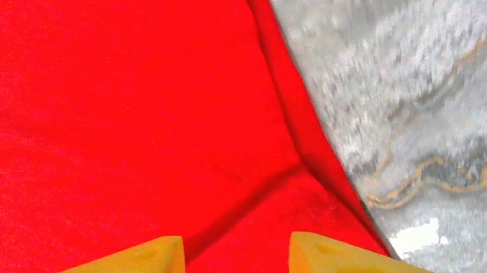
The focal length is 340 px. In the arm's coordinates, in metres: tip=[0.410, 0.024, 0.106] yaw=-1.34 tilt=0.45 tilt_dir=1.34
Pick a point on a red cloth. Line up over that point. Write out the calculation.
Red cloth: at (133, 107)
Going straight down, the gripper lands at: (303, 152)
Gap right in the image: about -0.100 m
Gap up in the image: about 0.017 m
Image right, in the arm's axes = (cos(yaw), sin(yaw)) = (cos(-1.34), sin(-1.34)) = (0.229, -0.973)
Image up, in the arm's axes = (-sin(yaw), cos(yaw)) = (0.973, 0.229)
Move = gap right * image right + gap up * image up = -0.100 * (0.229, -0.973) + 0.017 * (0.973, 0.229) = (-0.006, 0.101) m
Target = tip + move = (0.410, 0.024) + (-0.006, 0.101) = (0.404, 0.125) m
Distance to move = sqrt((-0.006)^2 + 0.101^2) = 0.101 m
Lined up before moving (within 0.02 m)? 0.101 >= 0.02, so no
